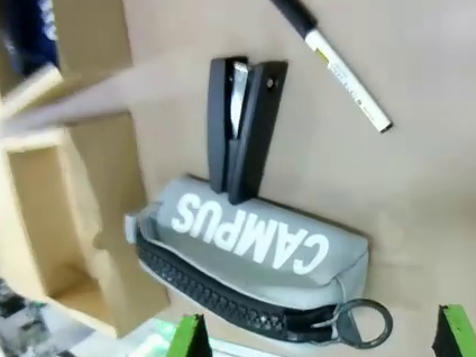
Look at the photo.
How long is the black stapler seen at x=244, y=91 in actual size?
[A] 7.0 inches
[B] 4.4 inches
[B] 4.4 inches

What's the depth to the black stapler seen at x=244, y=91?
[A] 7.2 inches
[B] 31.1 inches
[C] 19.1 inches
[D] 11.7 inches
[D] 11.7 inches

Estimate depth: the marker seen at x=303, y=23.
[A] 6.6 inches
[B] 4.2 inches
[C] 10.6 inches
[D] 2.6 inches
[C] 10.6 inches

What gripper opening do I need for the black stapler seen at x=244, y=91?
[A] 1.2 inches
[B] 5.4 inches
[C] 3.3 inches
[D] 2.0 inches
[D] 2.0 inches

